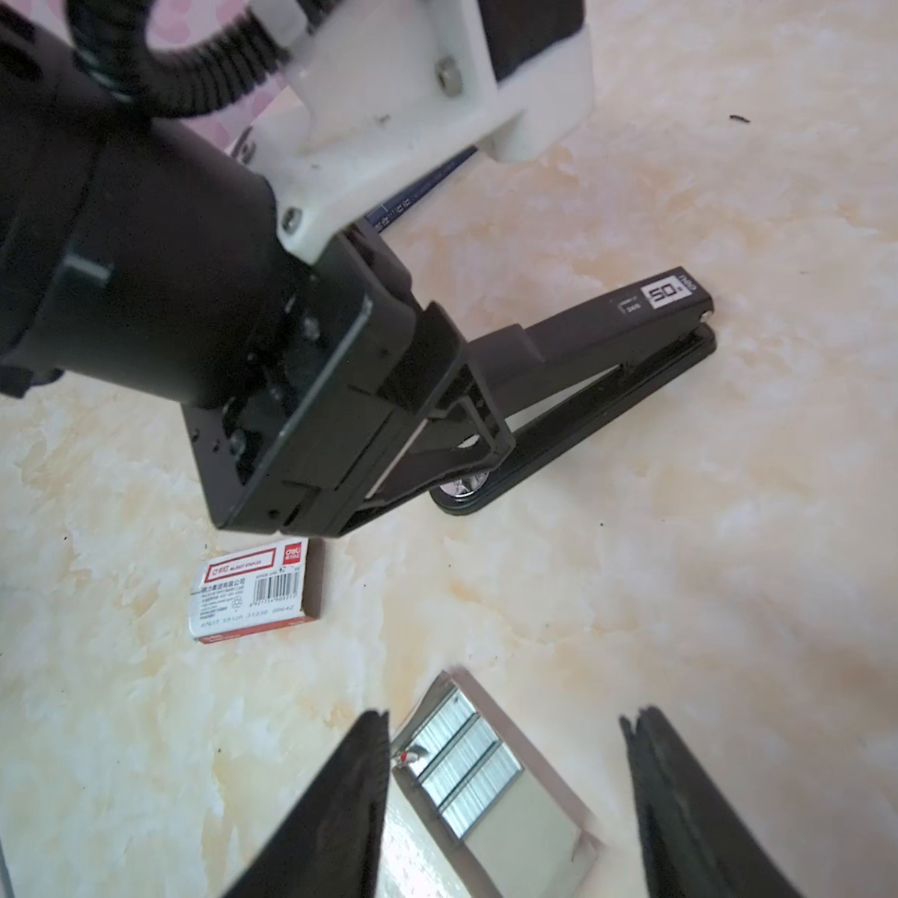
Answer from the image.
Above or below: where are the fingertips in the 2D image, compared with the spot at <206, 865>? above
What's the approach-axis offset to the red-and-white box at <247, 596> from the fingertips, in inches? 5.3 inches
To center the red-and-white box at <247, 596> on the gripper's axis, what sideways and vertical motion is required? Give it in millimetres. left by 126 millimetres / down by 87 millimetres
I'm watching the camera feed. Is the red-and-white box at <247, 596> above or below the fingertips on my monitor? above
